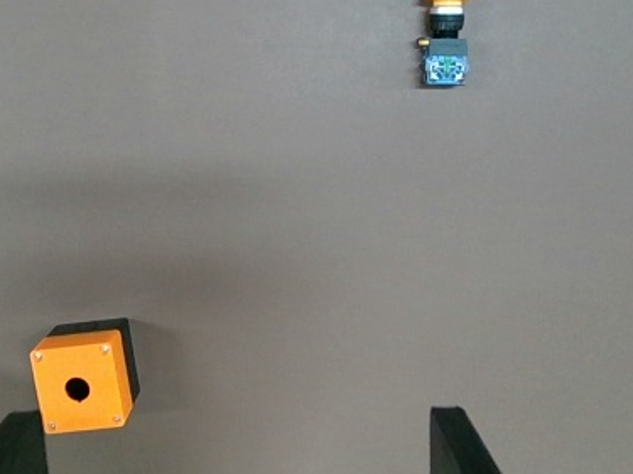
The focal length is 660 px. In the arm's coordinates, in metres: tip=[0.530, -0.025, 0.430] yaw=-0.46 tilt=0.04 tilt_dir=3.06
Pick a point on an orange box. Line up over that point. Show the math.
Orange box: at (83, 365)
Where the gripper would land: (283, 185)
Gap right in the image ≈ -0.171 m
Gap up in the image ≈ -0.147 m
Image right, in the arm's axes = (cos(yaw), sin(yaw)) = (cos(-0.46), sin(-0.46)) = (0.896, -0.444)
Image up, in the arm's axes = (-sin(yaw), cos(yaw)) = (0.444, 0.896)
Move = gap right · image right + gap up · image up = -0.171 · (0.896, -0.444) + (-0.147) · (0.444, 0.896) = (-0.218, -0.056) m
Goal = tip + move = (0.530, -0.025) + (-0.218, -0.056) = (0.312, -0.081) m
Distance to move = √((-0.218)² + (-0.056)²) = 0.225 m
Lined up before the move (within 0.02 m)? 0.225 ≥ 0.02, so no
